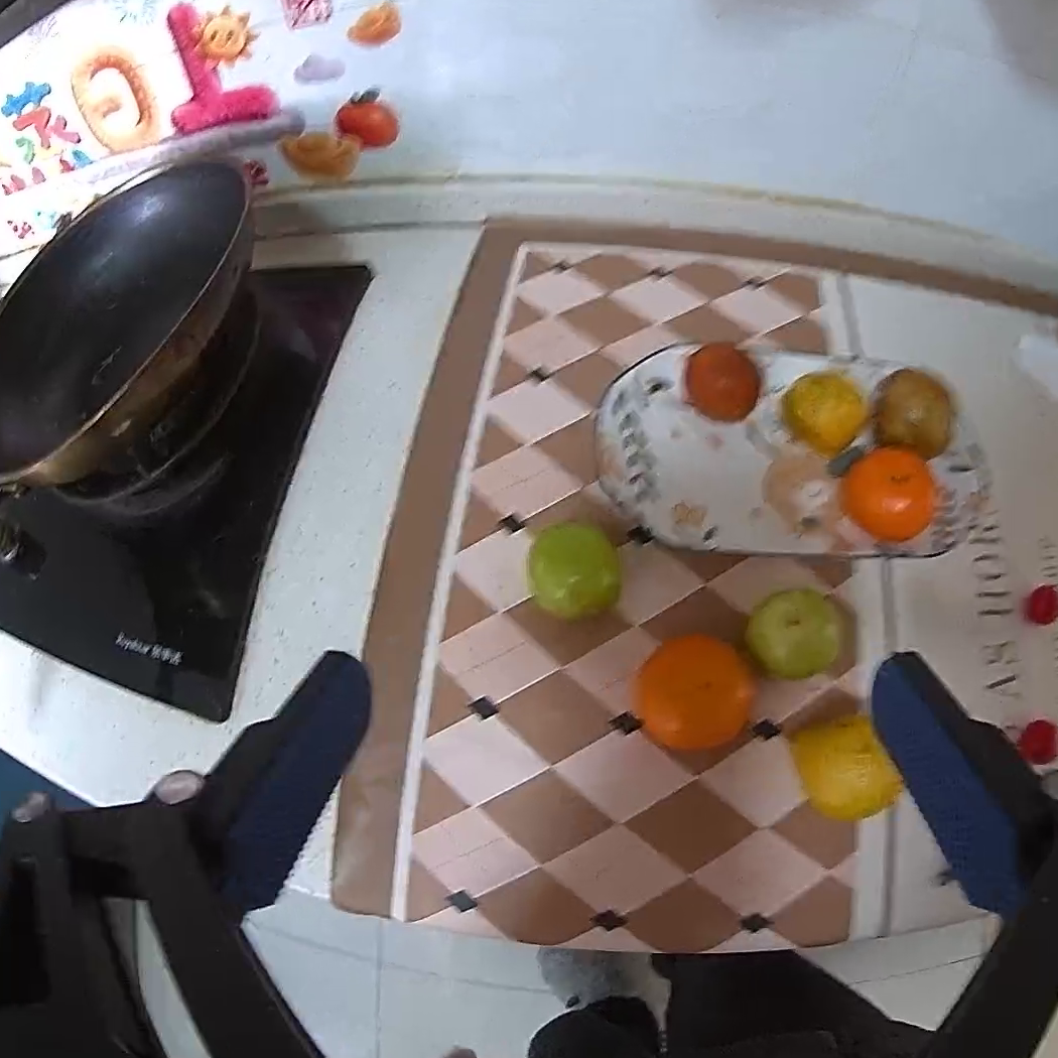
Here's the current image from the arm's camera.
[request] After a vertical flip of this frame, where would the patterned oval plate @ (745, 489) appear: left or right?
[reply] Right
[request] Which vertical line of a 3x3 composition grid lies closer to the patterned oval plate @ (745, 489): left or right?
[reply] Right
